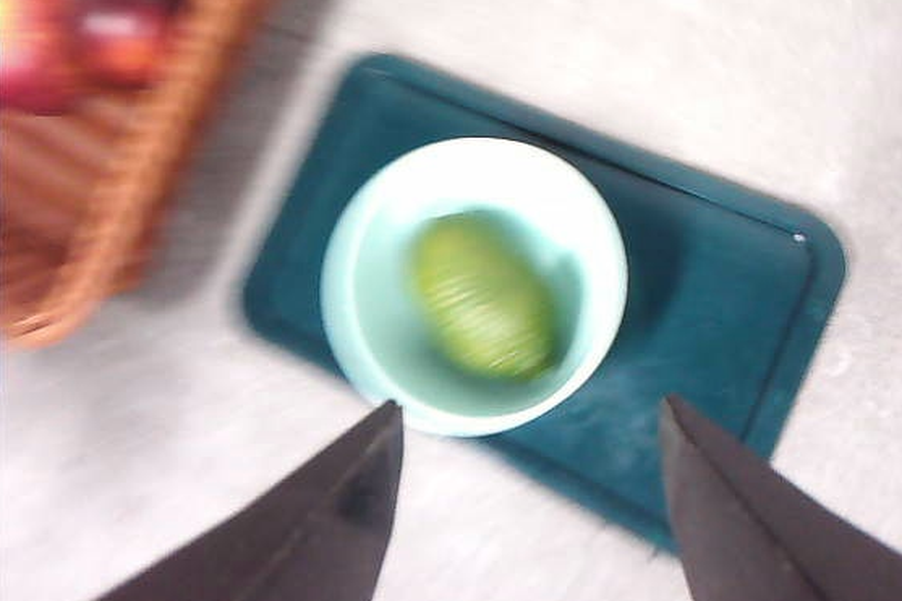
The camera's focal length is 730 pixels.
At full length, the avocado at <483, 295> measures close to 8 centimetres.
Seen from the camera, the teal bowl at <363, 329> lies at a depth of 31 centimetres.
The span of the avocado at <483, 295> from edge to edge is 5 centimetres.
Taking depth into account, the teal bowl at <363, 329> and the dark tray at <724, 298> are 16 centimetres apart.
